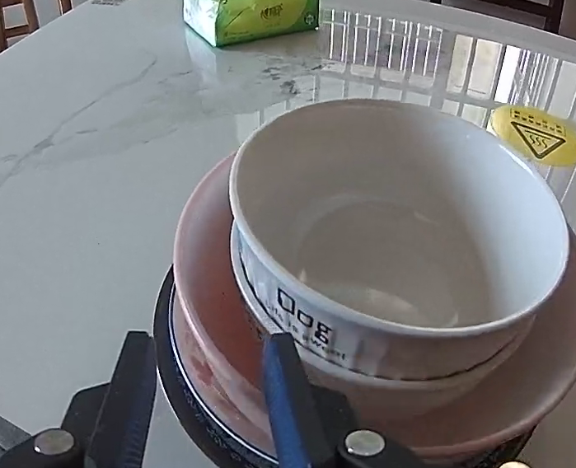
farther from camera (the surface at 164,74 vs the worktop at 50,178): surface at 164,74
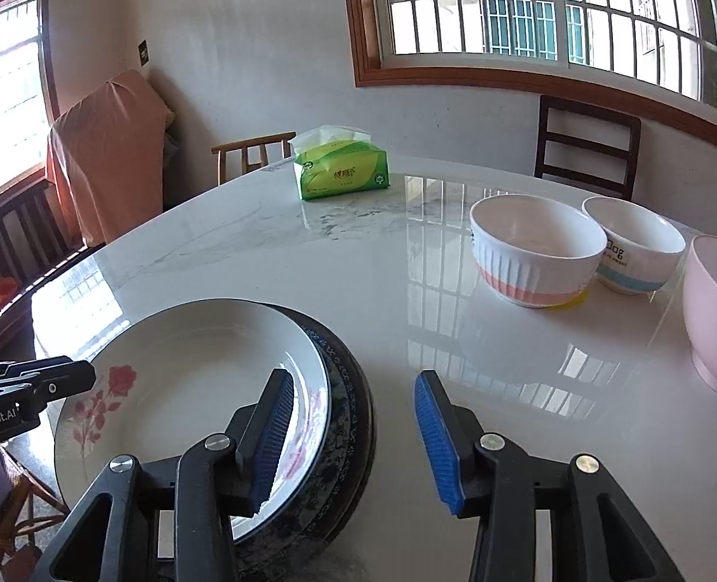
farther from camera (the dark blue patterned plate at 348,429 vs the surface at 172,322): surface at 172,322
